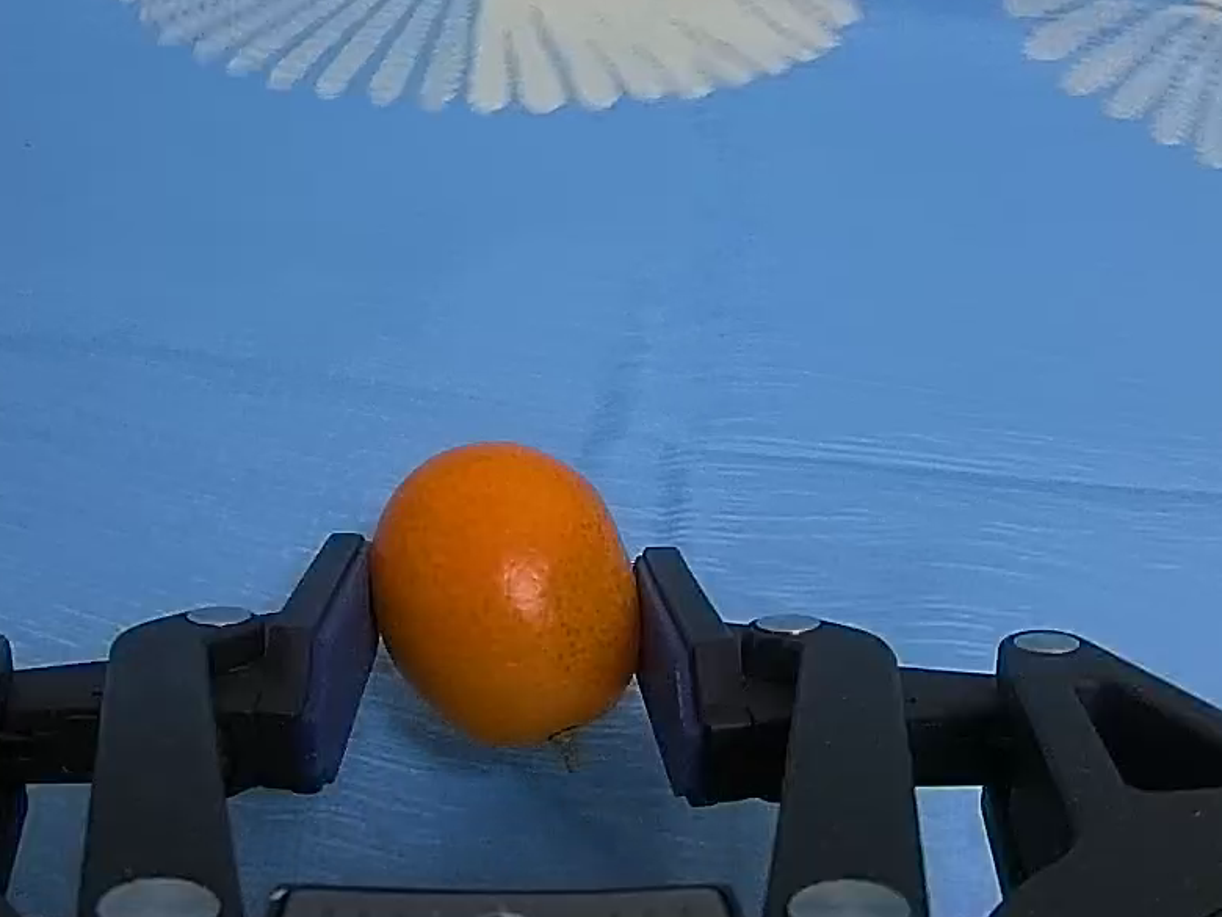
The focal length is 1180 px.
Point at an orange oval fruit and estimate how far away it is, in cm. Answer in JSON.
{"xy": [511, 593], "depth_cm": 12.4}
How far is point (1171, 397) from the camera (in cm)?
22.0
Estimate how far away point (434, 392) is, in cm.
21.8
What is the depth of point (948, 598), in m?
0.181
